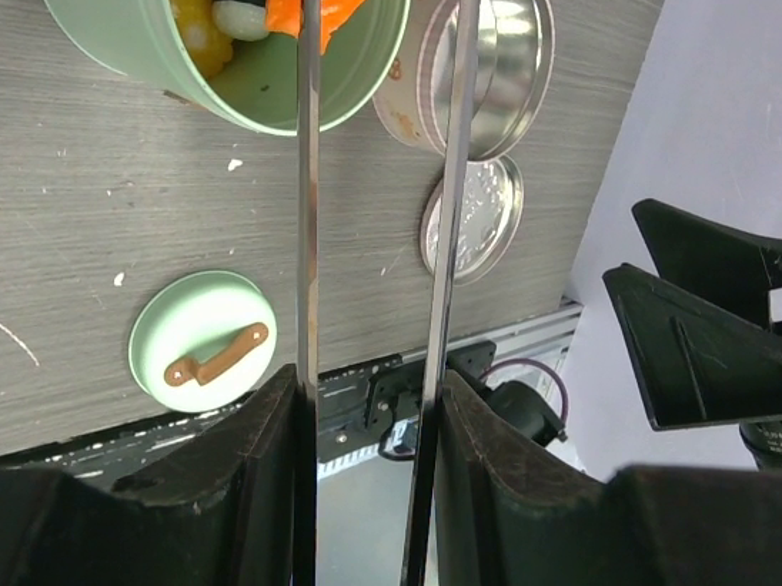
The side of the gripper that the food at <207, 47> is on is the left.
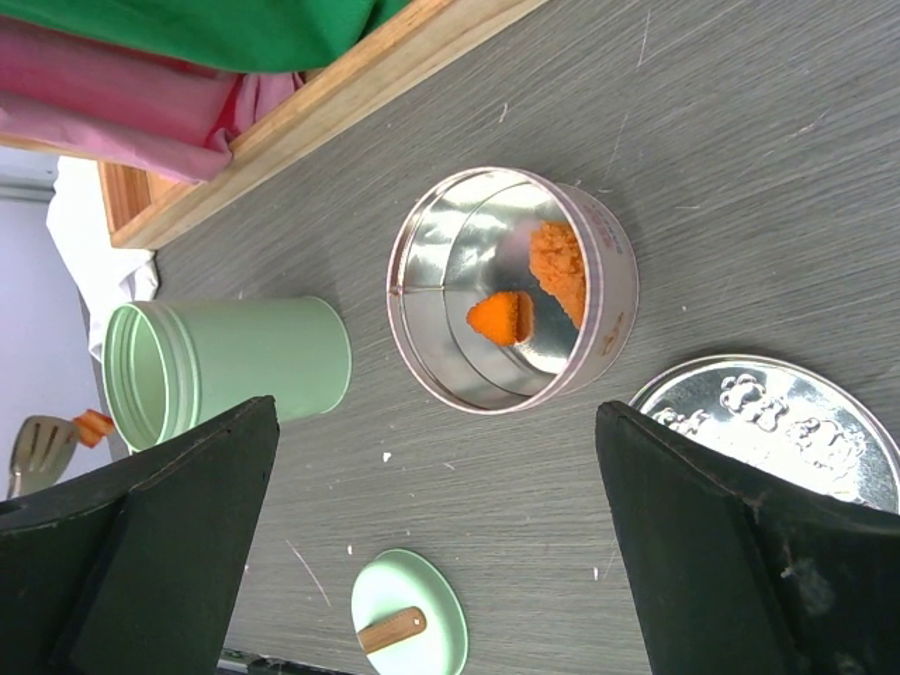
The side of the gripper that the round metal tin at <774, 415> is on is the right.
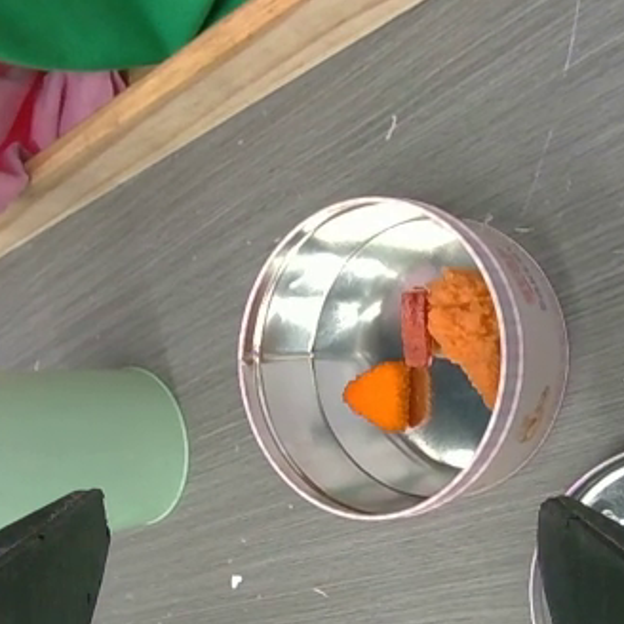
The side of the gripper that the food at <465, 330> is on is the right.
